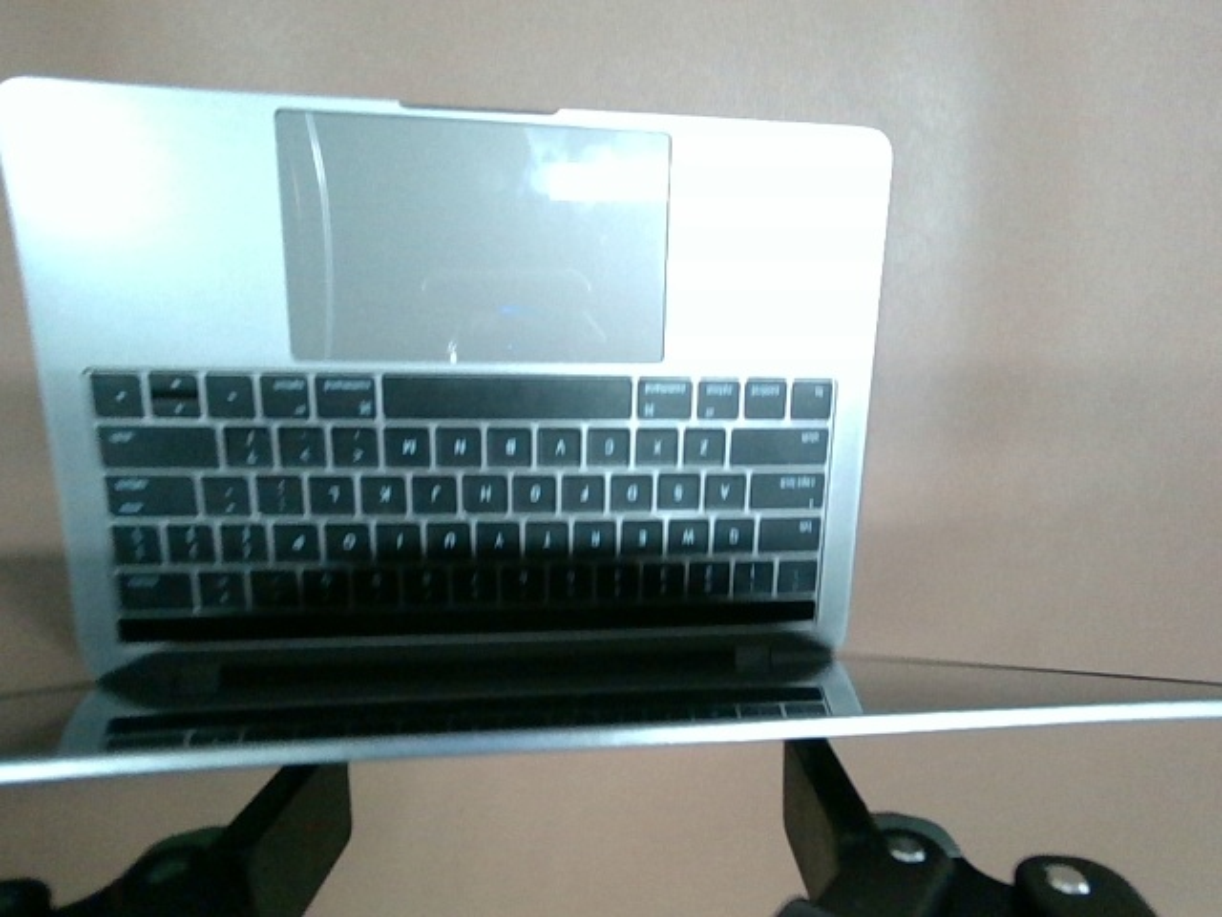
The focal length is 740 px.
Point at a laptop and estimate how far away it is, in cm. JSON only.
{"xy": [461, 390], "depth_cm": 27.2}
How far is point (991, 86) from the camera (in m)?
0.280
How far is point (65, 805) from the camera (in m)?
0.295
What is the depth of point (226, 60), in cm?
24.5
